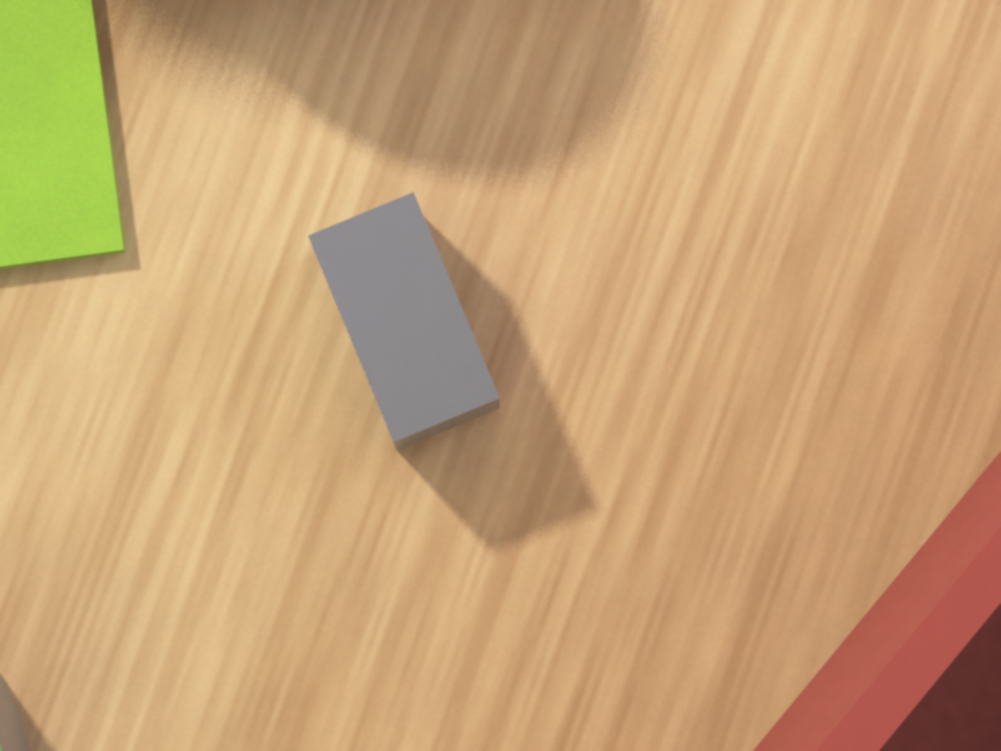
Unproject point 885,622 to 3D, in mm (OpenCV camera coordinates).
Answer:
(66, 43, 637)

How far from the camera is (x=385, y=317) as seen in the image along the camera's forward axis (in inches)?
26.52

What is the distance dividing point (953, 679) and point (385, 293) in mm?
128

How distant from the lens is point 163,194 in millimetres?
699

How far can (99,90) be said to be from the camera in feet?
2.285

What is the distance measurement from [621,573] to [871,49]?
0.110m

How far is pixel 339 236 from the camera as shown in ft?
2.214

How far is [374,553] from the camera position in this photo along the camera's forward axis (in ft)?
2.274

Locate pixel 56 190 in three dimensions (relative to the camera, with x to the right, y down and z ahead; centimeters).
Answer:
(-8.4, -3.5, 69.5)

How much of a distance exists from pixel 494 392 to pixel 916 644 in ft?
0.412

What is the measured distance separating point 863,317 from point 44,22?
0.539ft

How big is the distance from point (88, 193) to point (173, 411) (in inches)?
1.74

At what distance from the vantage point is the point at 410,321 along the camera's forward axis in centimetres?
67.3

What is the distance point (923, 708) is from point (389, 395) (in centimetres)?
11.6

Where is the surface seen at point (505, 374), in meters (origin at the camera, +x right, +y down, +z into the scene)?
(0.001, 0.000, 0.696)

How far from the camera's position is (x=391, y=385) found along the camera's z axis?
672mm

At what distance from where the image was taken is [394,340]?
0.673 meters

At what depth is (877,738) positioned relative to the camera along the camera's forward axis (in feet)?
1.873
